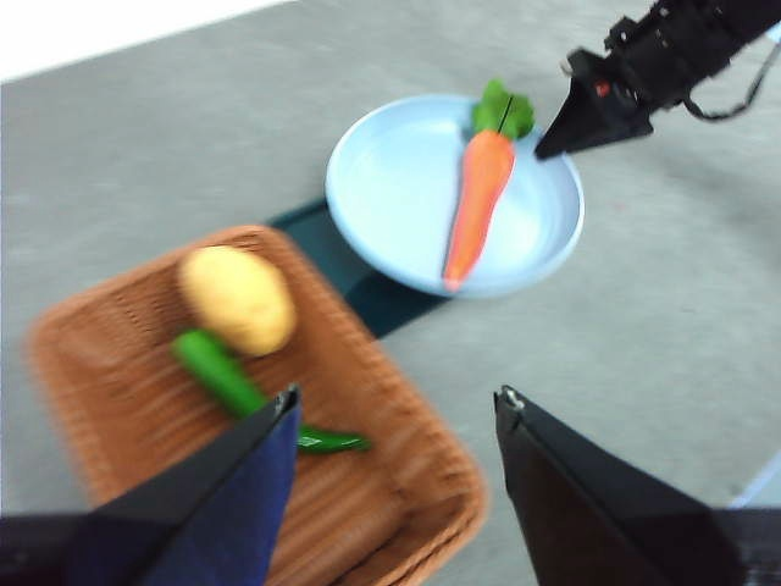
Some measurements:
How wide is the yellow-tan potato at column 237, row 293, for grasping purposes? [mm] Approx. 65 millimetres
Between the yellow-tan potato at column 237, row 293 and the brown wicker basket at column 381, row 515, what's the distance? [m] Approx. 0.186 metres
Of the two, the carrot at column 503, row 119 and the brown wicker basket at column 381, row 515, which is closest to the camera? The brown wicker basket
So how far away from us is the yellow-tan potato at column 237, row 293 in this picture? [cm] Approx. 40.3 centimetres
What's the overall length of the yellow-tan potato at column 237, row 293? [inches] Approx. 3.8 inches
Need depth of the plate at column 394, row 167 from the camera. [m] Approx. 0.576 metres
